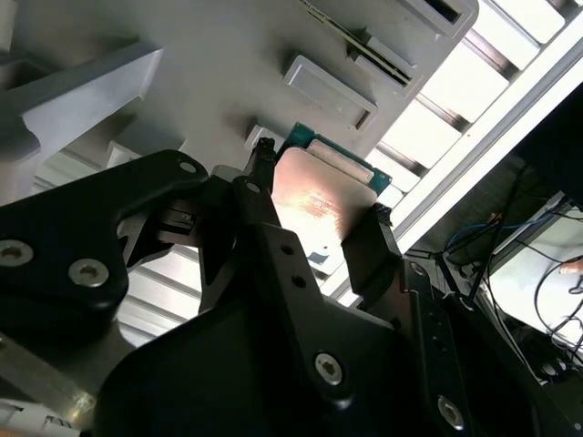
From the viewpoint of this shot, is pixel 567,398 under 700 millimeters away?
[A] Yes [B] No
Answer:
B
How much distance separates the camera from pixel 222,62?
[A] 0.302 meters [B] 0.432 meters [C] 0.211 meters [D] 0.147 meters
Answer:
C
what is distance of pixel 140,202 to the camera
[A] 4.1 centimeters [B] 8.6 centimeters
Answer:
B
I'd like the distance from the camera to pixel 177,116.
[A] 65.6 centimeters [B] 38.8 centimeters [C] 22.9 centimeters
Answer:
C
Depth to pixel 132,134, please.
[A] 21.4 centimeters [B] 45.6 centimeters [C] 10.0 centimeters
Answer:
A
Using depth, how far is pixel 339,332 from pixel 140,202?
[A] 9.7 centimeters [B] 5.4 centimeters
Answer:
B
